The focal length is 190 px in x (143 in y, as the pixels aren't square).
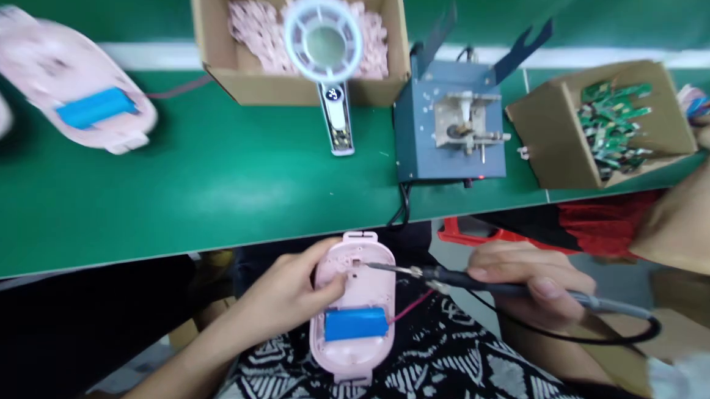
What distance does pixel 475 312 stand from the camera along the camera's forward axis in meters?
0.273

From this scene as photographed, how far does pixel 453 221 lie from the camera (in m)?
0.982

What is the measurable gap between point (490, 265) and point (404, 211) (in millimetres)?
130

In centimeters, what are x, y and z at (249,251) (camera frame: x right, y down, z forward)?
(-21.3, 13.7, 39.6)

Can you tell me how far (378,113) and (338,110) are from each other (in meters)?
0.104

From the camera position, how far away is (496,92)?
0.218 metres

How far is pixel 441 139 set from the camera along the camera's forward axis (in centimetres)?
20.9

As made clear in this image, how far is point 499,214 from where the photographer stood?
0.644 metres

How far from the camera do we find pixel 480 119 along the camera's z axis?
209 mm

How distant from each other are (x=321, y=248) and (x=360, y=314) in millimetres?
109

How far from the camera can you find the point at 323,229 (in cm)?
27.1

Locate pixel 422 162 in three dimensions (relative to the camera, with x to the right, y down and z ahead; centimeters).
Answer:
(7.6, -5.5, 21.0)

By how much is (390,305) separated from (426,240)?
237 mm

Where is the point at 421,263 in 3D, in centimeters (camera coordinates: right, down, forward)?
(15.6, 19.7, 45.3)

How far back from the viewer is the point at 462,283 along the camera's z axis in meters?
0.171

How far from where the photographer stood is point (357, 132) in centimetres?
26.1
